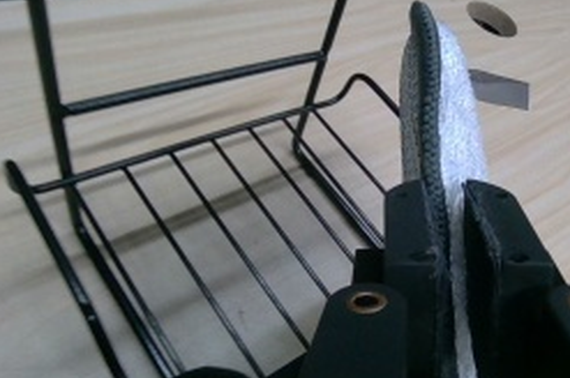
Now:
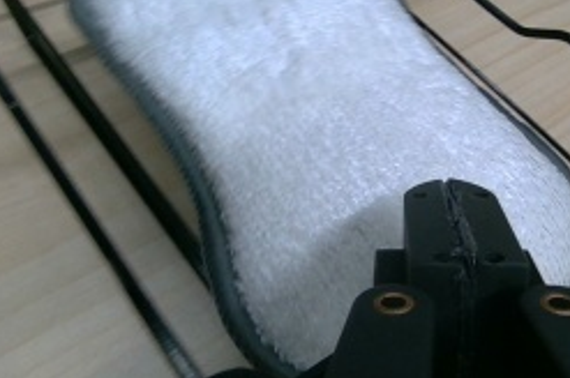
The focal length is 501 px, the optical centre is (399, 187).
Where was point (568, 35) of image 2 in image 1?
hidden
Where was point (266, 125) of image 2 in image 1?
hidden
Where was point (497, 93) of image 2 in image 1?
hidden
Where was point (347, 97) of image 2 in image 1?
hidden
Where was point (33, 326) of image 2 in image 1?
out of view
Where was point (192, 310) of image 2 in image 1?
out of view
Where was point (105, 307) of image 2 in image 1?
out of view
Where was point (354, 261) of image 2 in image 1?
out of view
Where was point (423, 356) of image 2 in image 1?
on the gripper
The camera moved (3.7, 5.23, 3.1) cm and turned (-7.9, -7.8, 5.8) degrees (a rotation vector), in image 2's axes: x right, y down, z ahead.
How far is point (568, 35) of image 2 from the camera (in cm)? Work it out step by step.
In image 1: hidden, so can't triangulate
Depth ≈ 24.2 cm
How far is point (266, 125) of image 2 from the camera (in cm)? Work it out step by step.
In image 1: hidden, so can't triangulate
Depth ≈ 12.3 cm
